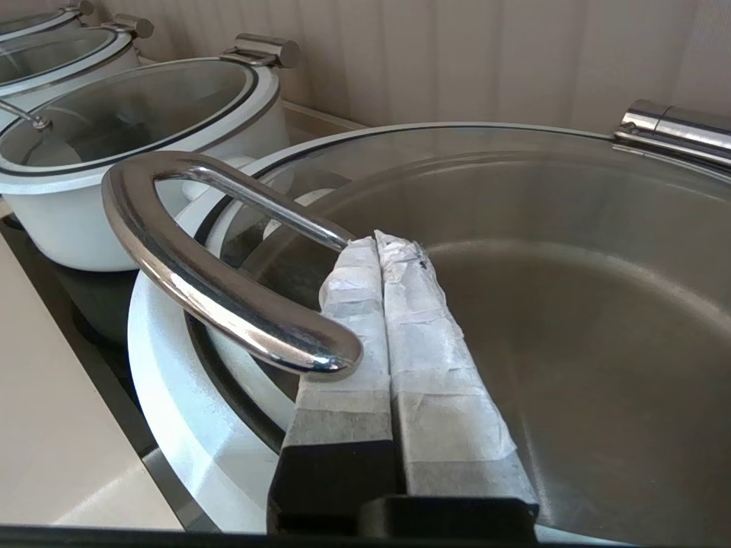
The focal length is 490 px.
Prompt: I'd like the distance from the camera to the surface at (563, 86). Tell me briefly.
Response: Close to 425 mm.

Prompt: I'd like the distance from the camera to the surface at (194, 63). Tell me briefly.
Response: Close to 646 mm.

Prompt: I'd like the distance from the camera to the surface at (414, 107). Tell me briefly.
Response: Close to 560 mm.

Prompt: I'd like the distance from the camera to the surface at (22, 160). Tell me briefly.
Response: Close to 476 mm.

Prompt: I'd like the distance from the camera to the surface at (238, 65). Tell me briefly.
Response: Close to 607 mm.

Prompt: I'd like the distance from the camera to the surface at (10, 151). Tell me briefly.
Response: Close to 479 mm.

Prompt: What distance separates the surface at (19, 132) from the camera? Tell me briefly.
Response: 503 mm or so.

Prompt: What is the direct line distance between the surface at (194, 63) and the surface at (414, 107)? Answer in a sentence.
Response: It comes to 314 mm.

